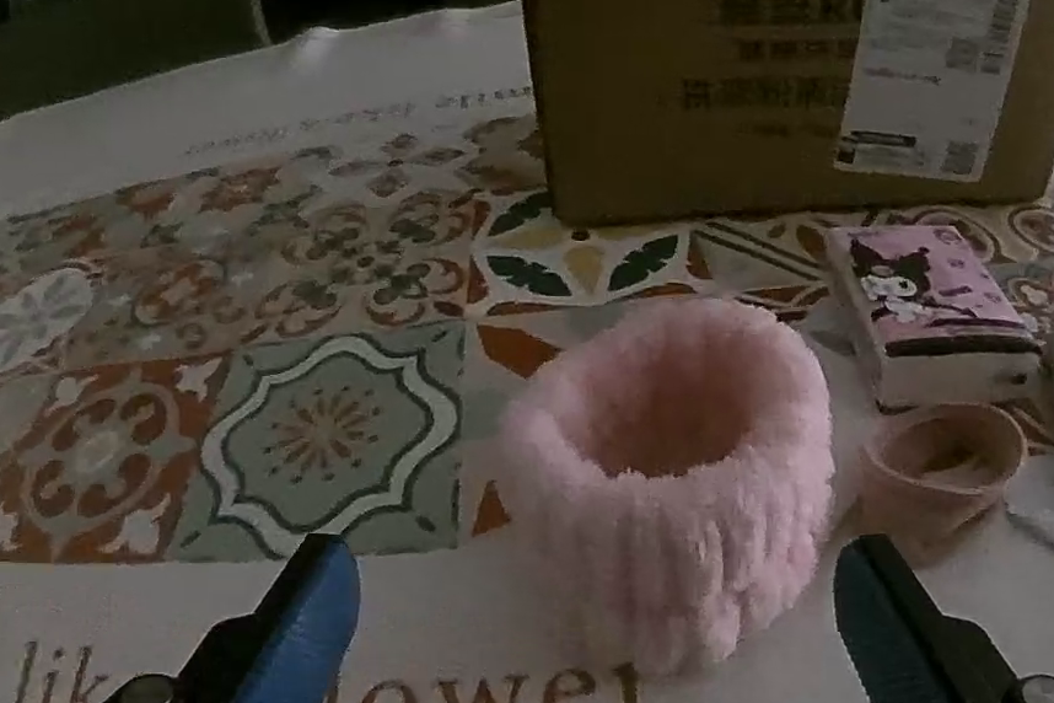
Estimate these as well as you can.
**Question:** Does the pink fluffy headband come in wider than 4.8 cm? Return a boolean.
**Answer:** true

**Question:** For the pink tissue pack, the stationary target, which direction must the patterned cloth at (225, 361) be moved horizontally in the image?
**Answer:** right

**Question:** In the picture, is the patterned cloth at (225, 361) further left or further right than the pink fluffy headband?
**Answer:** left

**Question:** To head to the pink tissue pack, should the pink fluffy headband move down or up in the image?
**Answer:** up

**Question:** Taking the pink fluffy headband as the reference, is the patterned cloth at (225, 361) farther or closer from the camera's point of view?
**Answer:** farther

